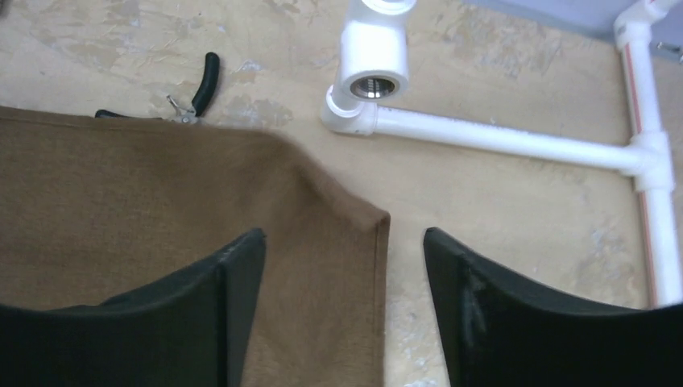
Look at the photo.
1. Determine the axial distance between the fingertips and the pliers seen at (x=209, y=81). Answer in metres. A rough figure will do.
0.20 m
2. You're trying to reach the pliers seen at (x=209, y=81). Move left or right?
left
